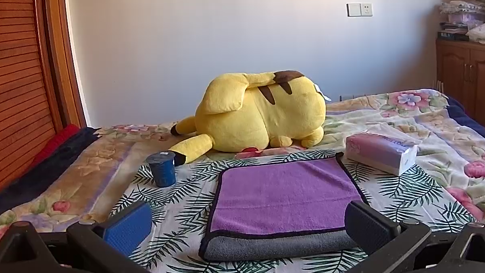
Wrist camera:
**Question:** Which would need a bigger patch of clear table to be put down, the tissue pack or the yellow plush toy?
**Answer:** the yellow plush toy

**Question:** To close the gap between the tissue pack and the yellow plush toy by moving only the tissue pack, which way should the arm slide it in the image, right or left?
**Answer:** left

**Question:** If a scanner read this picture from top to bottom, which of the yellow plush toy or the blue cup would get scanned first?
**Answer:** the yellow plush toy

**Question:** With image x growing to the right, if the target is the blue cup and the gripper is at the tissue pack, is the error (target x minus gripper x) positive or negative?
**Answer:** negative

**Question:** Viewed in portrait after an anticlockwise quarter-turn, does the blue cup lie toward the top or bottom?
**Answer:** bottom

